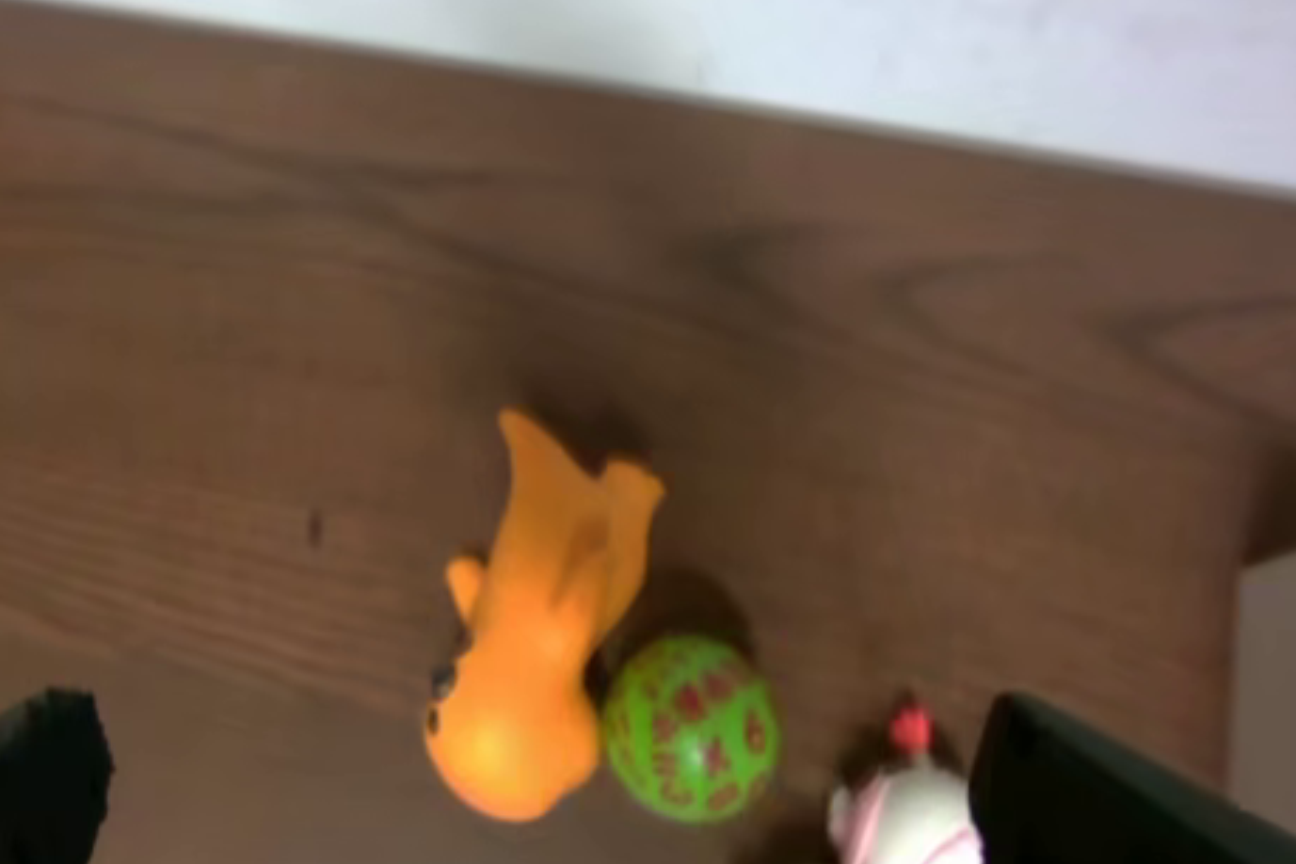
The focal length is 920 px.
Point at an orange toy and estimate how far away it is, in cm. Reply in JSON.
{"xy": [512, 721], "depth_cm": 32.9}
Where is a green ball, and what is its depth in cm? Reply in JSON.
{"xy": [690, 710], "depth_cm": 32.5}
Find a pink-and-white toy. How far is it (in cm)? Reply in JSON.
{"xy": [902, 825], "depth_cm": 32.6}
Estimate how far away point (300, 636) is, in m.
0.41
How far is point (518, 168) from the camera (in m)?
0.50
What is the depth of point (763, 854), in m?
0.36
